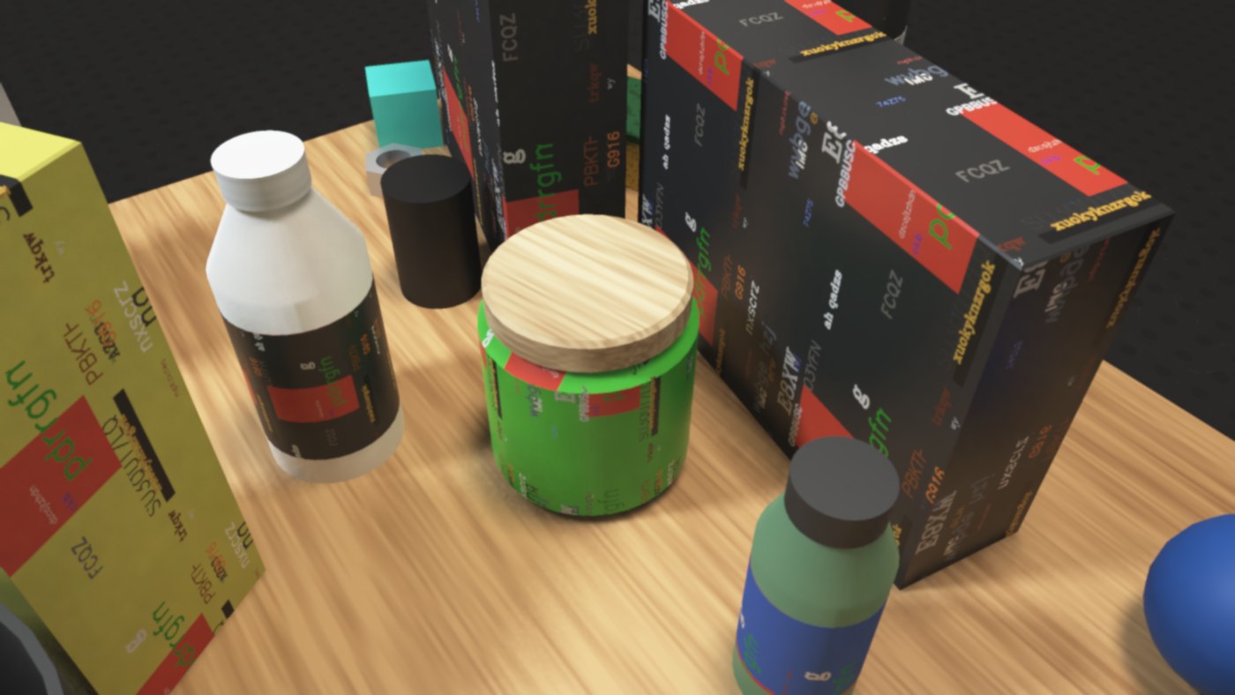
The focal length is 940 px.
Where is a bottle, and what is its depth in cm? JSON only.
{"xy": [819, 572], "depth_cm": 26.4}
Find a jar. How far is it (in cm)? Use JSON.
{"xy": [588, 362], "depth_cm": 31.9}
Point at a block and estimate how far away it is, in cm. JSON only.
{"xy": [405, 105], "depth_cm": 56.2}
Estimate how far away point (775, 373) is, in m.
0.388
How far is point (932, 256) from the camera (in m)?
0.279
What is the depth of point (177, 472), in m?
0.297
